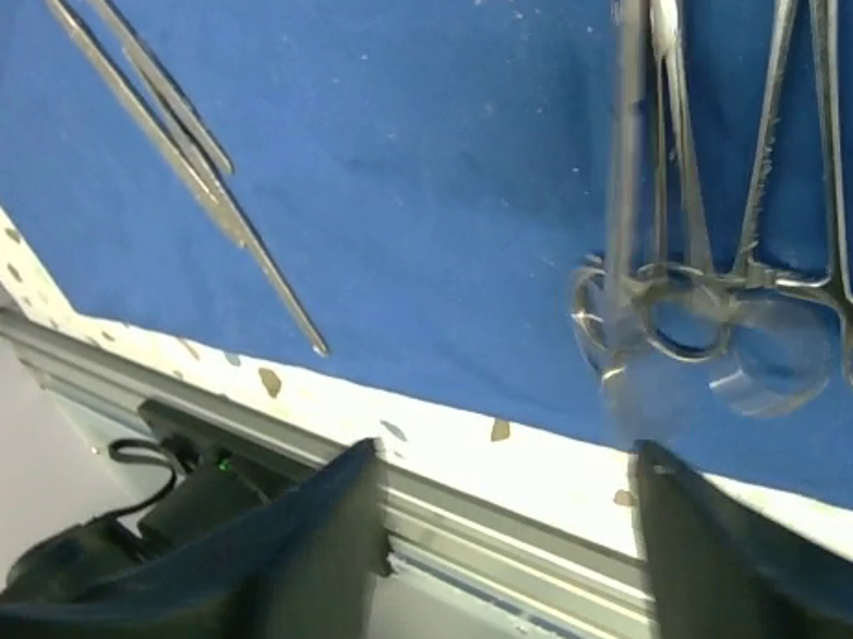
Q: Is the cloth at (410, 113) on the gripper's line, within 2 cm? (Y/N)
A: N.
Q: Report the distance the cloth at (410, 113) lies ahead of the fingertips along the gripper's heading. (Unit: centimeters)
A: 8.4 cm.
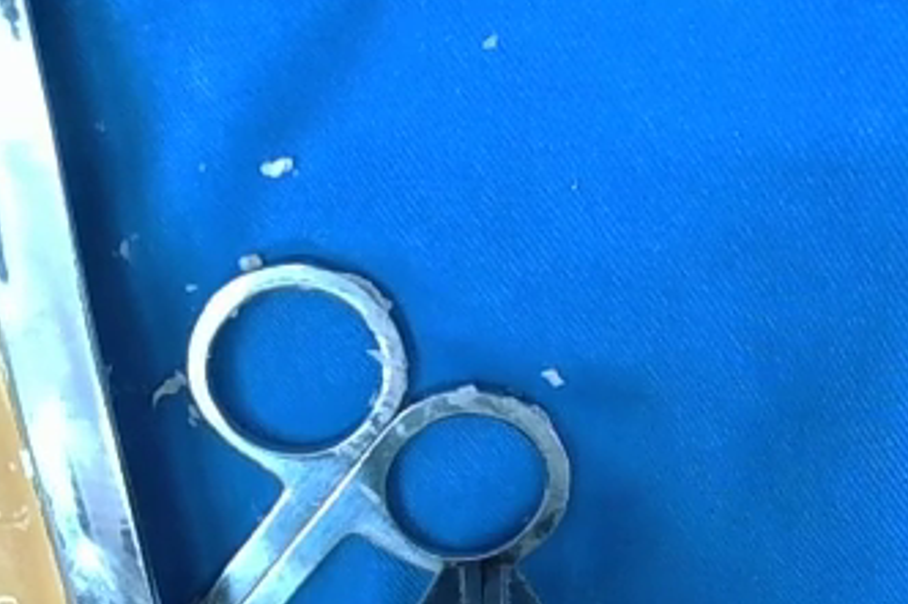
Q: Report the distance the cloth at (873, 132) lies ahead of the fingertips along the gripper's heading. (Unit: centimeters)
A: 2.1 cm.
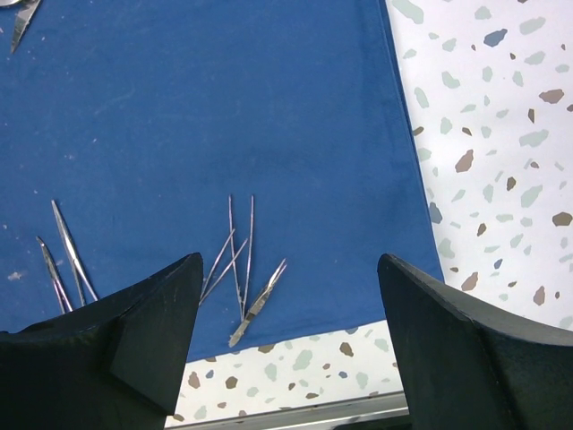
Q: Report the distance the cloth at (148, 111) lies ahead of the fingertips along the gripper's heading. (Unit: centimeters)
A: 17.6 cm.
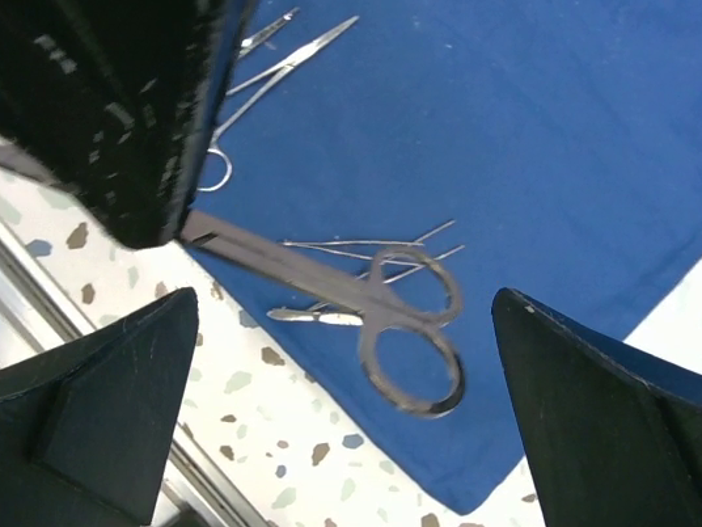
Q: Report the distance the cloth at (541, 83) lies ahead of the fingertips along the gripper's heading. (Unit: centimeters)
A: 24.6 cm.
